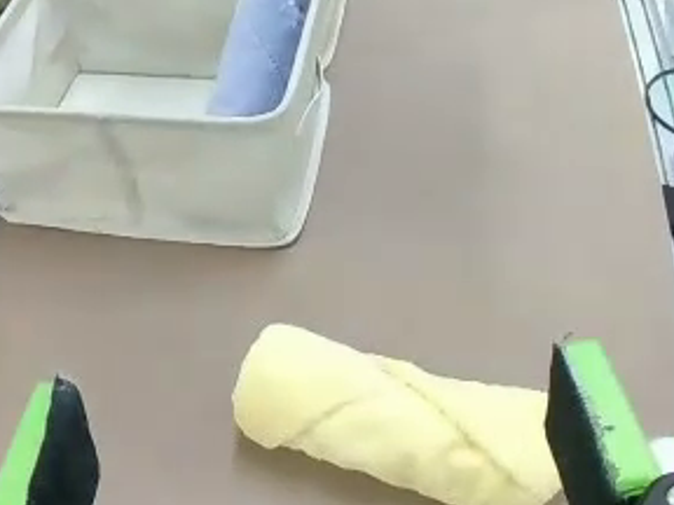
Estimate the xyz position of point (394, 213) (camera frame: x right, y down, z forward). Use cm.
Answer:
(5.2, -3.4, 75.7)

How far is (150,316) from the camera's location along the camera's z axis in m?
0.650

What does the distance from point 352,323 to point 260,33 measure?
239mm

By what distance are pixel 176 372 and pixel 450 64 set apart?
1.613 ft

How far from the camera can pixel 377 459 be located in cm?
55.0

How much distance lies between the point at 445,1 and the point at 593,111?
0.812 feet

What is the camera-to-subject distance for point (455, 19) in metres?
0.985

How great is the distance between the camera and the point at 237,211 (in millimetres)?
686

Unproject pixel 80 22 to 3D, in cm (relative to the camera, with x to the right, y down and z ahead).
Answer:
(-24.5, -22.1, 77.1)

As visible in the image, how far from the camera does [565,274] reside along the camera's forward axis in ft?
2.372

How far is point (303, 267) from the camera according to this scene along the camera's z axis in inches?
27.69

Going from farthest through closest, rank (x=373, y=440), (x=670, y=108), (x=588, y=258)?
1. (x=670, y=108)
2. (x=588, y=258)
3. (x=373, y=440)

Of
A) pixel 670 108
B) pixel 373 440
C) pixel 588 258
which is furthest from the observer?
pixel 670 108

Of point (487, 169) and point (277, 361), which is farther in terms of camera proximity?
point (487, 169)

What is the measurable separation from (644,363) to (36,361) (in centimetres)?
47.9

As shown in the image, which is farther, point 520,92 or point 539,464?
point 520,92

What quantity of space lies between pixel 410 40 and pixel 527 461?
55.3cm

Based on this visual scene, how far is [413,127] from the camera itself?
0.845 m

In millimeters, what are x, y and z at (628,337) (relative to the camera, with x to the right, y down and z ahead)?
(244, 75, 683)

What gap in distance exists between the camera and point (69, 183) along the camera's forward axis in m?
0.678

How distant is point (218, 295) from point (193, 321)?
0.034 metres

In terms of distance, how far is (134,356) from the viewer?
0.625 meters
